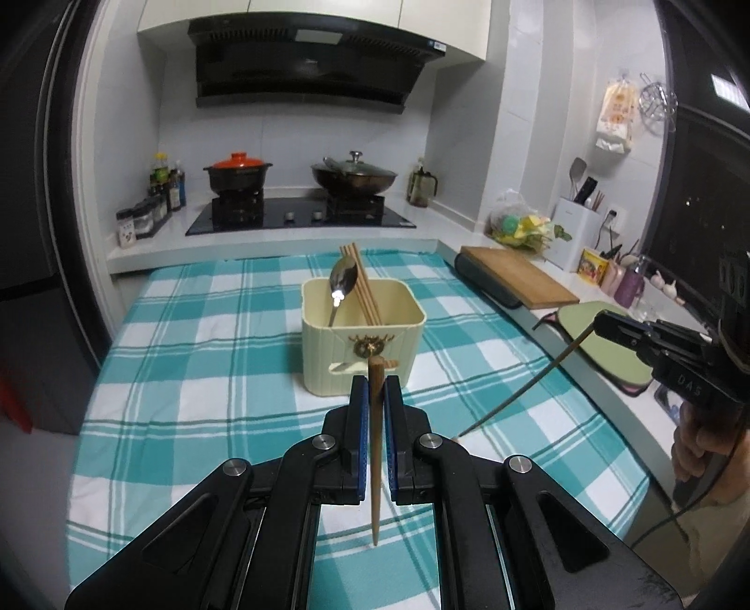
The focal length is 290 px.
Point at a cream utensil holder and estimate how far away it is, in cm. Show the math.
Pixel: (337, 352)
Opposite edges: (302, 337), (420, 335)
Apparent size = √((420 - 302)² + (337 - 335)²) = 118 px
True size ≈ 15.0 cm
Depth = focal length × true size / apparent size = 290 × 15.0 / 118 = 36.9 cm
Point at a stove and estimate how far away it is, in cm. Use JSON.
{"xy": [240, 210], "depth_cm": 84.8}
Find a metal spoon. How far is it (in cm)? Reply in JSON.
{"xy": [342, 280], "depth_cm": 42.3}
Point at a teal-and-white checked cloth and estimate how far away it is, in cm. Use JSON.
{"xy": [199, 384], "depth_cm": 36.7}
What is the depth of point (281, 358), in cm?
44.6
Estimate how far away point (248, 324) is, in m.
0.504
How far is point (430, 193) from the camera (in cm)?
124.1
